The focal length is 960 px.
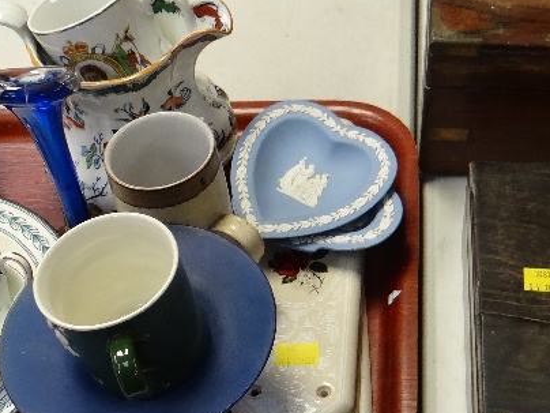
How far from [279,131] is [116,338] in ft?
1.20

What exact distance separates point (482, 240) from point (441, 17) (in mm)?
215

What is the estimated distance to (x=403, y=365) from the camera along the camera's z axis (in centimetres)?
77

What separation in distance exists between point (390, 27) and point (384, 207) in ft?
1.06

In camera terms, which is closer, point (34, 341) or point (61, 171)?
point (34, 341)

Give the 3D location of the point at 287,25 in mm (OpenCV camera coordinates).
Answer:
(16, -206, 1123)

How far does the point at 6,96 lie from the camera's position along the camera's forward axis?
717 mm

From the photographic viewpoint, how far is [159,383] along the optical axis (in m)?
0.65

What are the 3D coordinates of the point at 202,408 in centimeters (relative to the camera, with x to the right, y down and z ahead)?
(-5, 14, 65)

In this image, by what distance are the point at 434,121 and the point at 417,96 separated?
16cm

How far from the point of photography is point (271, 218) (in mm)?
864

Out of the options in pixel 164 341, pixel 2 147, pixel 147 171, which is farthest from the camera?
pixel 2 147

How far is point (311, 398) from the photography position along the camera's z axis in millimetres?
727

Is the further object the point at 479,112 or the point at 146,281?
the point at 479,112

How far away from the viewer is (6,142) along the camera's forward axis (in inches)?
40.1

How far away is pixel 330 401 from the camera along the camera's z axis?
72cm

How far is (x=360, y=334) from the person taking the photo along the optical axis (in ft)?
2.58

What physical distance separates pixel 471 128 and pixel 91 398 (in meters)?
0.43

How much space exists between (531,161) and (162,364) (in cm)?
43

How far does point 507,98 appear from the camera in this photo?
86 cm

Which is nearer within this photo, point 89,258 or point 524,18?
point 89,258

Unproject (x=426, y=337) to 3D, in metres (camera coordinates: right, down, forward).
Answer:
(0.13, 0.11, 0.81)

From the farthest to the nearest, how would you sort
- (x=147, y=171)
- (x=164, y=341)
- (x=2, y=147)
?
1. (x=2, y=147)
2. (x=147, y=171)
3. (x=164, y=341)
